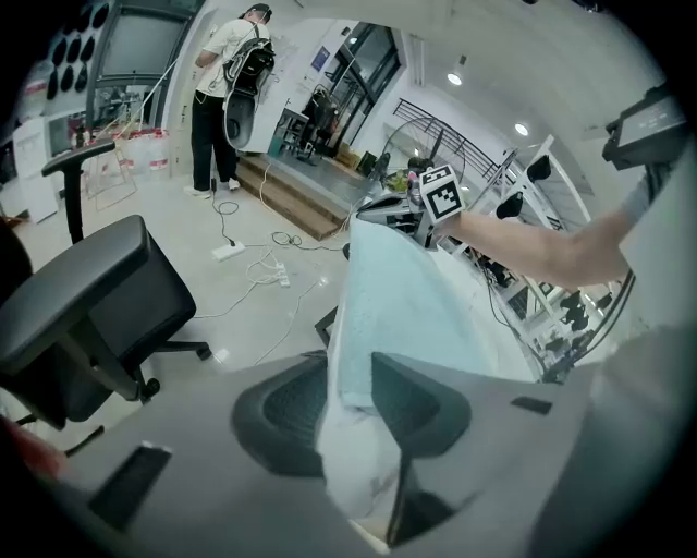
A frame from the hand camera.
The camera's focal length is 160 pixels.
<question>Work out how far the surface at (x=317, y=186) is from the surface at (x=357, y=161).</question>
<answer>~3.99 metres</answer>
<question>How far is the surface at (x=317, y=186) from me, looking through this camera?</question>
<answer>~2.03 metres</answer>
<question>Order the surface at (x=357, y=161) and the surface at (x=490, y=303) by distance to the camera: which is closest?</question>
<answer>the surface at (x=490, y=303)</answer>
